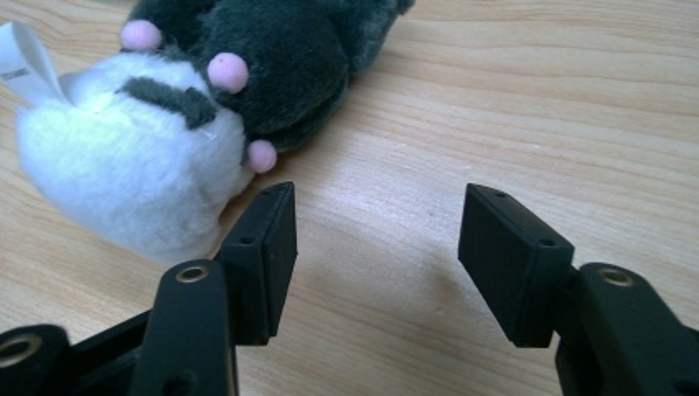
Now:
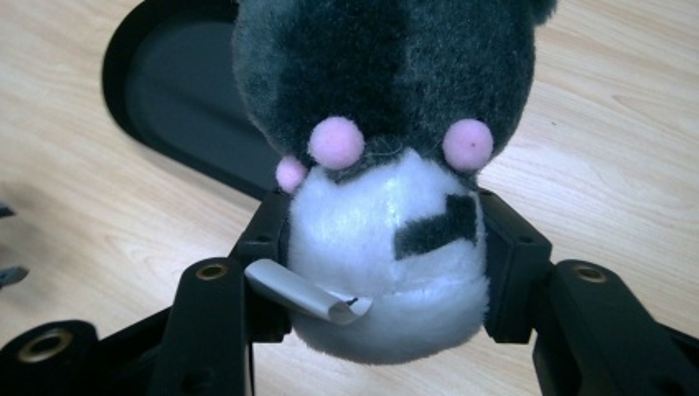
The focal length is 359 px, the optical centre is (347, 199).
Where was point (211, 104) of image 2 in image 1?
out of view
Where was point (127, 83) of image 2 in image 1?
out of view
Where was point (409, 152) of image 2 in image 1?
moved
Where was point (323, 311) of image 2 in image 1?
moved
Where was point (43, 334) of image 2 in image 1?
on the gripper
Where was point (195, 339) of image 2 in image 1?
on the gripper
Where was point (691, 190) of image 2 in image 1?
out of view
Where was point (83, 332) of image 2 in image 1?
on the gripper
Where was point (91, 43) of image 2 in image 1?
out of view
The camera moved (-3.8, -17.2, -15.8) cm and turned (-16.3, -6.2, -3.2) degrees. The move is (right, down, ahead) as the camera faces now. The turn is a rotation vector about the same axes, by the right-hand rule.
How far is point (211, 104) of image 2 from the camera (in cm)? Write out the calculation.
Same point in image 1: out of view, so can't triangulate
Depth by eye ≈ 33.1 cm
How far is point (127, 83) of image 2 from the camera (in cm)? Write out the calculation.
Same point in image 1: out of view, so can't triangulate
Depth by eye ≈ 34.3 cm
